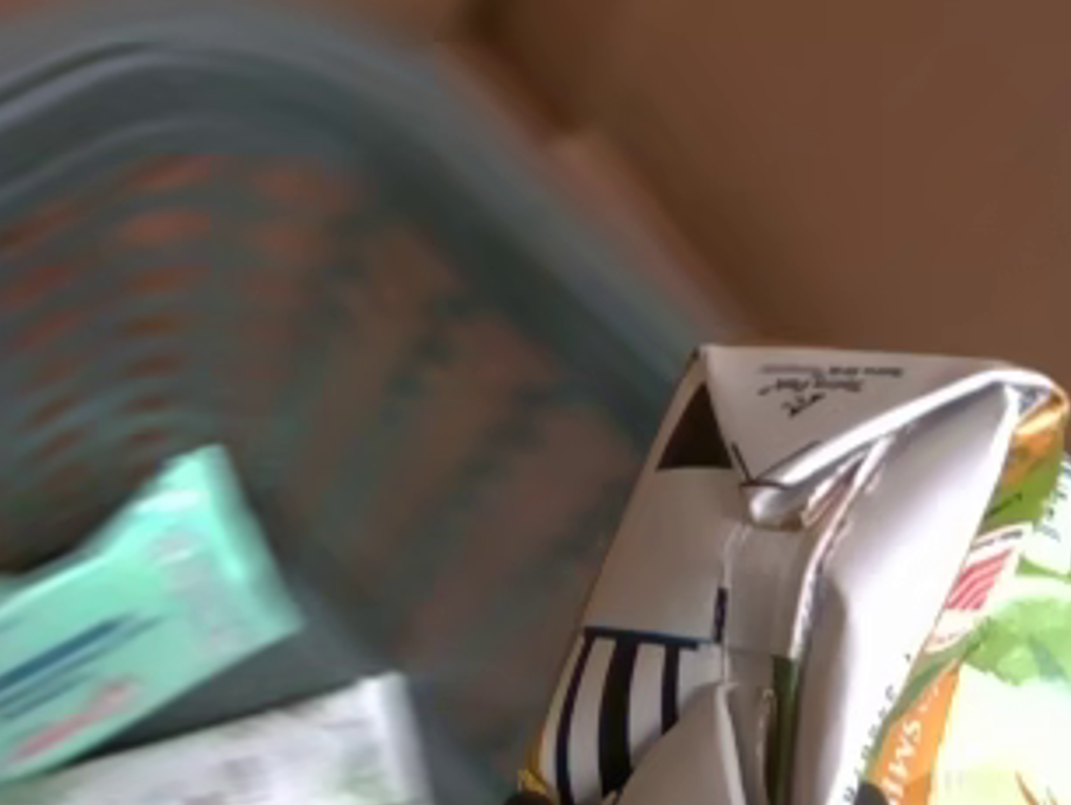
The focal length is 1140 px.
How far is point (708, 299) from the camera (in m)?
0.68
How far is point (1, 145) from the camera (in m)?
0.25
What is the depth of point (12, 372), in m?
0.32
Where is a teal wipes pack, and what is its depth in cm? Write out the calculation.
Position in the image: (15, 670)
Endpoints: (43, 572), (126, 722)
Span in the image = √((126 - 43)² + (722 - 572)²) = 171 px
Real span ≈ 6.2 cm
Distance = focal length · real span / span in the image = 1140 · 6.2 / 171 = 41.3 cm
